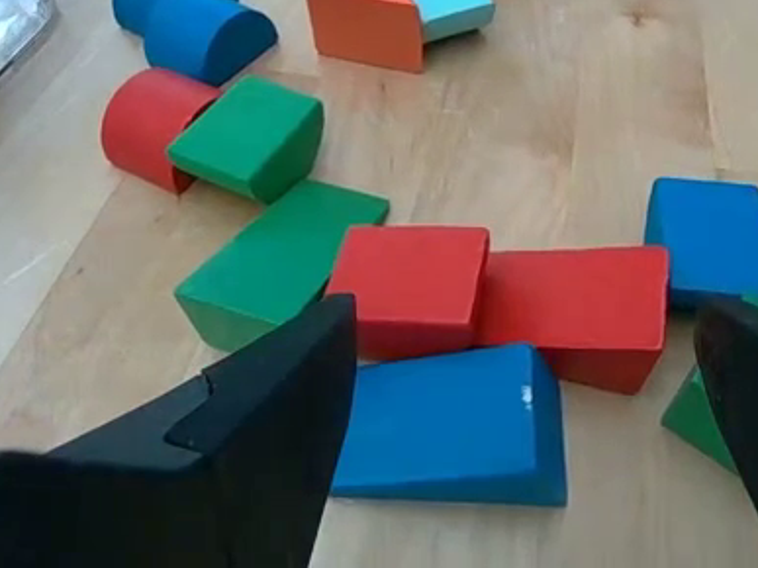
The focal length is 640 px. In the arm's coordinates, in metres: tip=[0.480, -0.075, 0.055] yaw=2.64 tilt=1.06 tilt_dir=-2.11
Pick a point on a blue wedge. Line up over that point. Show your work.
Blue wedge: pixel (443, 424)
Spot straight below the gripper: (502, 411)
Offset right in the image ≈ -0.012 m
Offset up in the image ≈ -0.001 m
Image right, in the arm's axes = (cos(yaw), sin(yaw)) = (cos(2.64), sin(2.64)) = (-0.877, 0.481)
Image up, in the arm's axes = (-sin(yaw), cos(yaw)) = (-0.481, -0.877)
Move = offset right × image right + offset up × image up = -0.012 × (-0.877, 0.481) + (-0.001) × (-0.481, -0.877) = (0.011, -0.005) m
New position = tip + move = (0.480, -0.075) + (0.011, -0.005) = (0.491, -0.080) m
Distance to move = √(0.011² + (-0.005)²) = 0.012 m
Lined up before moving (within 0.02 m)? 0.012 < 0.02, so yes
